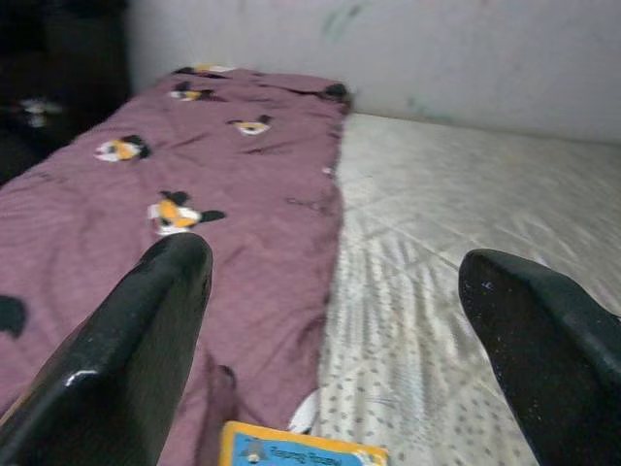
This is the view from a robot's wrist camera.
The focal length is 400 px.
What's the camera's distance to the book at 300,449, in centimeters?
35.7 centimeters
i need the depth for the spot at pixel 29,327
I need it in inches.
17.3 inches
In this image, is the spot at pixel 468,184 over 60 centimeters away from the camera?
Yes
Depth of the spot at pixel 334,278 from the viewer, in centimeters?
59.4 centimeters
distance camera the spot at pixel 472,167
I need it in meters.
1.015 meters
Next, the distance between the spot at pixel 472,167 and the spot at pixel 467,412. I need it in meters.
0.731 meters
